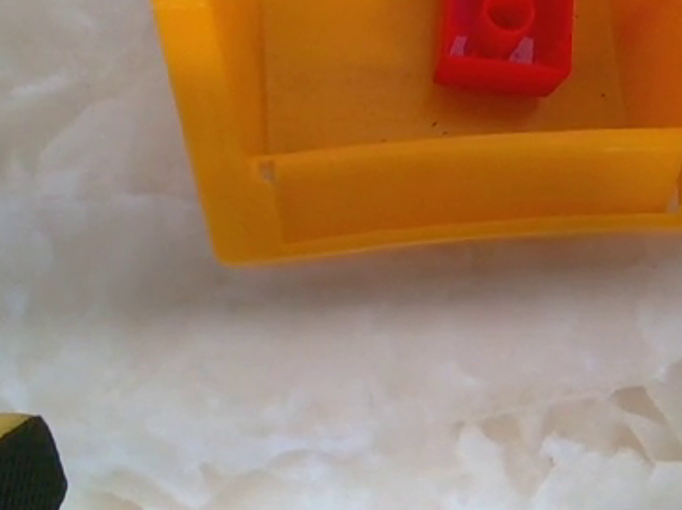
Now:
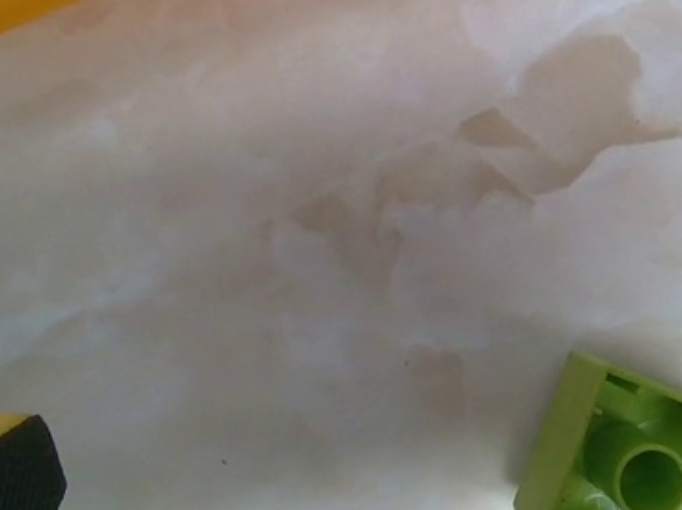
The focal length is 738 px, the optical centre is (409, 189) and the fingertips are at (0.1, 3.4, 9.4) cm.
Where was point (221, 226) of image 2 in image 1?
[428, 416]
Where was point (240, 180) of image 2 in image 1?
[450, 385]
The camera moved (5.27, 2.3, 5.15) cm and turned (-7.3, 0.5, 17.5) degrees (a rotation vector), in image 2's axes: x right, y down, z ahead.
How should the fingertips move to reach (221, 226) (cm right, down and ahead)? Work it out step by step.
In image 1: (428, 416)
Lens distortion: small
Corrected for the turn = (428, 416) rotated by (7.3, -0.5, -17.5) degrees = (473, 303)
Parallax in x = 473 - 221 = 252 px
Pixels from centre = 473 - 409 = 64 px
Depth = (focal length * move right - pixels from centre * move ahead) / parallax = (738 * 5.27 - 64 * 5.15) / 252 = (3889.26 - 329.6) / 252 = 3559.66 / 252 = 14.1 cm
Right of the camera = (x - centre x) * depth / focal length = (221 - 409) * 14.1 / 738 = -3.6 cm
Down from the camera = (y - centre y) * depth / focal length = (226 - 189) * 14.1 / 738 = 0.7 cm
From the fingertips = (right, down, depth) - fingertips = (-3.6, 0.7, 14.1) - (0.1, 3.4, 9.4) = (-3.7, -2.7, 4.7) cm
Between the fingers? no
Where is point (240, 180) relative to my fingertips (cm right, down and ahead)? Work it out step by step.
In image 1: (450, 385)
Lens distortion: small
Corrected for the turn = (450, 385) rotated by (7.3, -0.5, -17.5) degrees = (484, 269)
Parallax in x = 484 - 240 = 244 px
Pixels from centre = 484 - 409 = 75 px
Depth = (focal length * move right - pixels from centre * move ahead) / parallax = (738 * 5.27 - 75 * 5.15) / 244 = (3889.26 - 386.25) / 244 = 3503.01 / 244 = 14.4 cm
Right of the camera = (x - centre x) * depth / focal length = (240 - 409) * 14.4 / 738 = -3.3 cm
Down from the camera = (y - centre y) * depth / focal length = (180 - 189) * 14.4 / 738 = -0.2 cm
From the fingertips = (right, down, depth) - fingertips = (-3.3, -0.2, 14.4) - (0.1, 3.4, 9.4) = (-3.4, -3.6, 5.0) cm
Between the fingers? no
